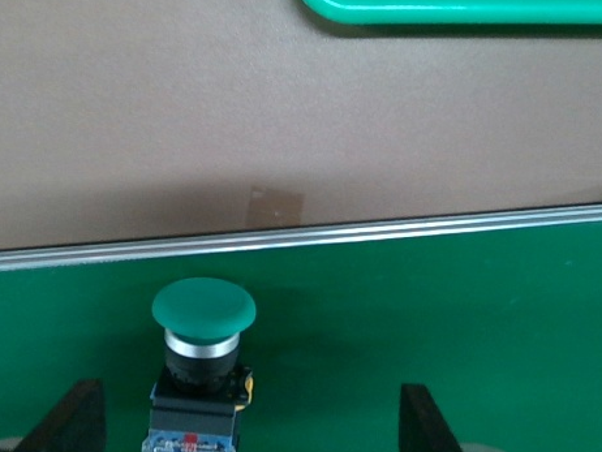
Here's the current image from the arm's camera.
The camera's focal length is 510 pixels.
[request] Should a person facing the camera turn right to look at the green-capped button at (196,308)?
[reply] Yes.
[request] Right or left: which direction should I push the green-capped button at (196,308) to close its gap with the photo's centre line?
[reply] Right.
